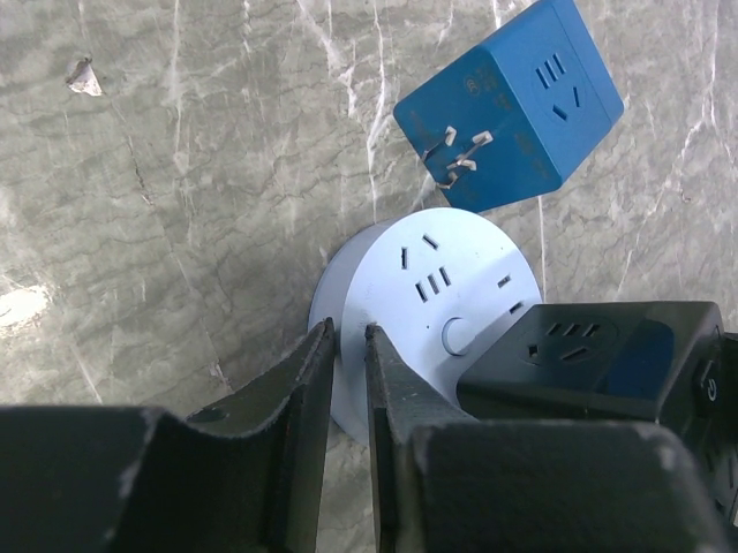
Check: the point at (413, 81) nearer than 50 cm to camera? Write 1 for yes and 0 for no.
1
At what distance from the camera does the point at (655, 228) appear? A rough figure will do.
30 cm
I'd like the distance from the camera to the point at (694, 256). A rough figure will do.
33 cm
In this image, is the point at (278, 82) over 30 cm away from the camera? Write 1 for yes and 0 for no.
0
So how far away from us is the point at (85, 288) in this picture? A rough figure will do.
14 cm
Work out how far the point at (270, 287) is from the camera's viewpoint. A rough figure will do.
17 cm
